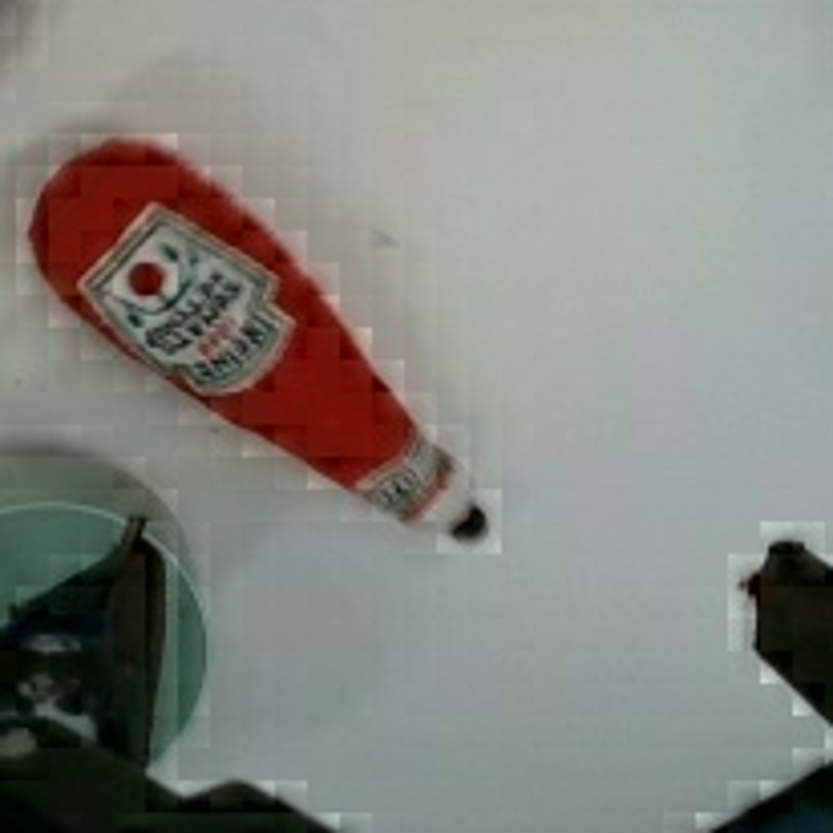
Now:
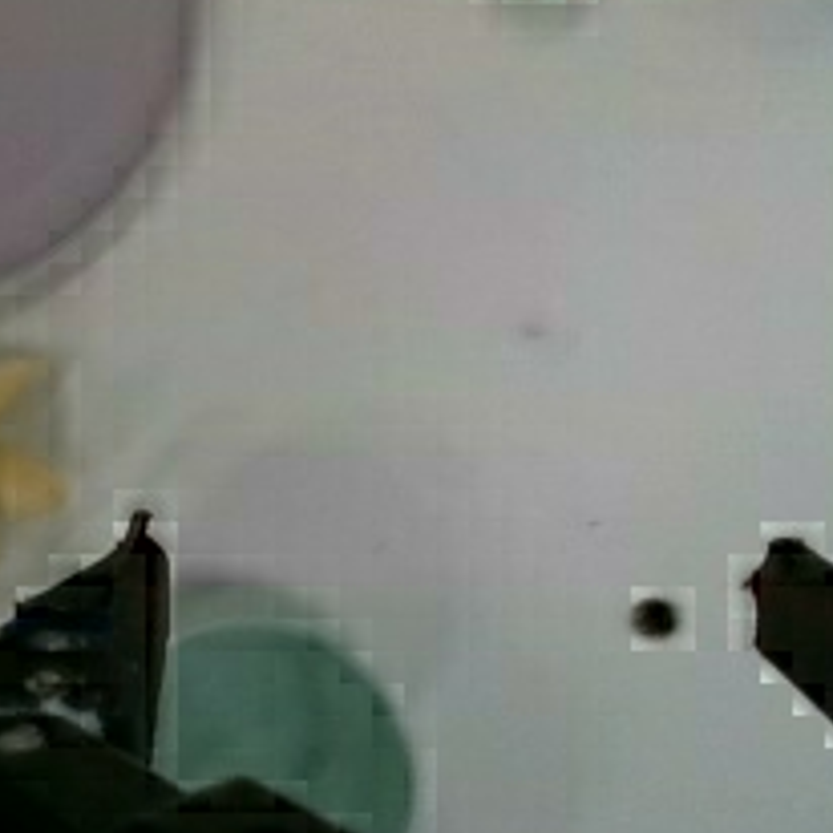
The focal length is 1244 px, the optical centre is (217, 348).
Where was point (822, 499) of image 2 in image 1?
out of view
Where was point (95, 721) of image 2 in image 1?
on the gripper
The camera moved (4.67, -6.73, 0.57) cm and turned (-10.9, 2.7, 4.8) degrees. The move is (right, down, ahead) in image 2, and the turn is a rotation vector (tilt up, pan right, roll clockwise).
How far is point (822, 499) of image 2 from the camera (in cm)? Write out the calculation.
Same point in image 1: out of view, so can't triangulate
Depth ≈ 49.6 cm
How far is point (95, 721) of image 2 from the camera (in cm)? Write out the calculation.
Same point in image 1: it moves with the camera, so can't triangulate
Depth ≈ 10.8 cm
